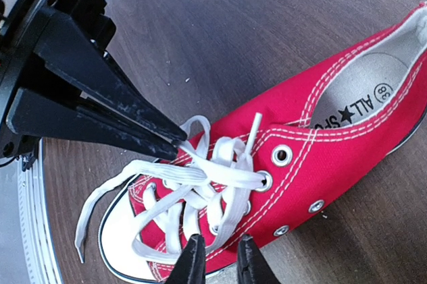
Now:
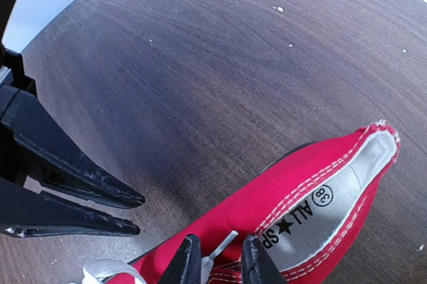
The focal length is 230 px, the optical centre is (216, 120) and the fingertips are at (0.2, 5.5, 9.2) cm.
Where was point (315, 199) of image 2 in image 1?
[377, 95]
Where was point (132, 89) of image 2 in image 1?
[221, 8]
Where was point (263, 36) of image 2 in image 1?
out of view
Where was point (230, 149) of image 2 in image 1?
[305, 53]
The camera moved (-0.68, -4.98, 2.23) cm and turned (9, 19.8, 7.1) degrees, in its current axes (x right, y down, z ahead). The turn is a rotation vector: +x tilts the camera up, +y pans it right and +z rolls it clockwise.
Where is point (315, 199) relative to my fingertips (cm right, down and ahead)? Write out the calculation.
In image 1: (377, 95)
Lens distortion: too large to triangulate
Depth by eye ≈ 11.9 cm
Right of the camera ≈ 5.7 cm
Down from the camera ≈ 4.6 cm
From the fingertips = (right, down, depth) − fingertips = (5.7, 4.6, 11.9) − (0.2, 5.5, 9.2) = (5.5, -0.9, 2.7) cm
Would the fingertips close on that exact spot? no
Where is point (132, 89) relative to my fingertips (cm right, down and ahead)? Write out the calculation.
In image 1: (221, 8)
Lens distortion: too large to triangulate
Depth by eye ≈ 20.5 cm
Right of the camera ≈ -8.0 cm
Down from the camera ≈ -2.9 cm
From the fingertips = (right, down, depth) − fingertips = (-8.0, -2.9, 20.5) − (0.2, 5.5, 9.2) = (-8.2, -8.4, 11.3) cm
Would the fingertips close on that exact spot? no
